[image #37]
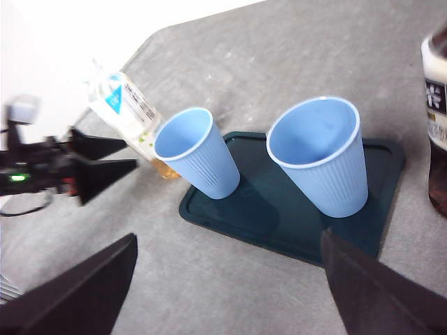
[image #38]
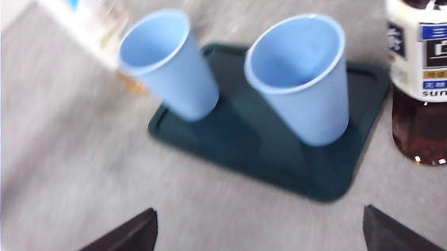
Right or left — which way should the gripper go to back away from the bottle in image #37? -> Right.
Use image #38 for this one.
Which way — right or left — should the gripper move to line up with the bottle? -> Right.
